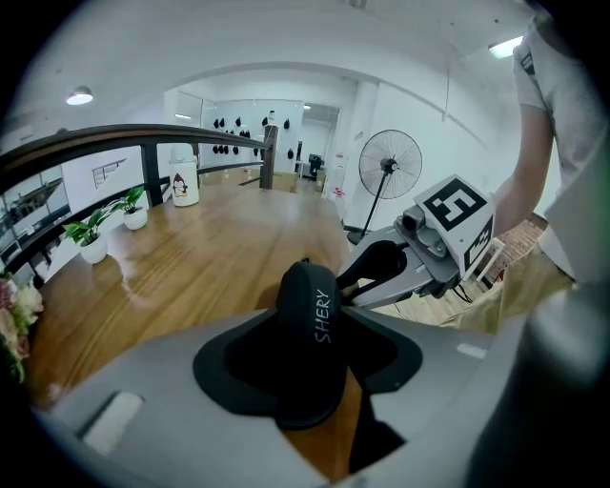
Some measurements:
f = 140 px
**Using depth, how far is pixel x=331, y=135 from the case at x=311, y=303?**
My estimate is 241.2 in.

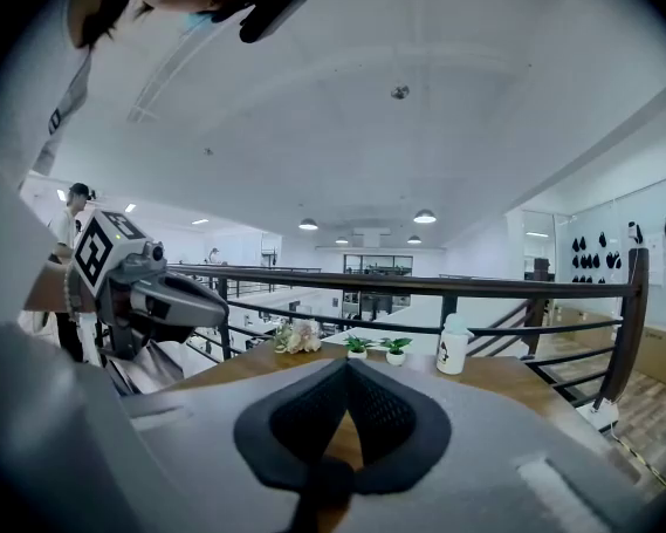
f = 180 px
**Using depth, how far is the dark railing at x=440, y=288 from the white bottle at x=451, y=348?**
My estimate is 11.8 in.

